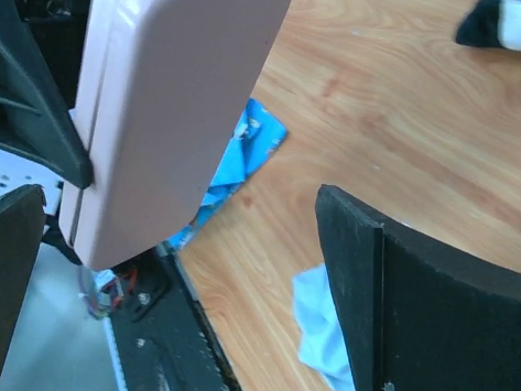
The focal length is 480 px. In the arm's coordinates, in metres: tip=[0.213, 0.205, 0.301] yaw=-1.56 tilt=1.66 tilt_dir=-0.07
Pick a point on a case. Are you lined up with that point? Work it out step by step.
Case: pixel (175, 90)
Where the gripper would land if lowered vertically: below the picture
Offset right in the picture ≈ 0.008 m
Offset up in the picture ≈ 0.034 m
Picture right, in the arm's axes = (cos(yaw), sin(yaw)) = (cos(-1.56), sin(-1.56)) = (0.011, -1.000)
Picture up, in the arm's axes = (-sin(yaw), cos(yaw)) = (1.000, 0.011)
Move = offset right · picture right + offset up · picture up = 0.008 · (0.011, -1.000) + 0.034 · (1.000, 0.011) = (0.034, -0.008) m
New position = tip + move = (0.213, 0.205) + (0.034, -0.008) = (0.247, 0.197) m
Length of the move = √(0.034² + (-0.008)²) = 0.035 m
Lined up (within 0.02 m)? 0.035 ≥ 0.02, so no
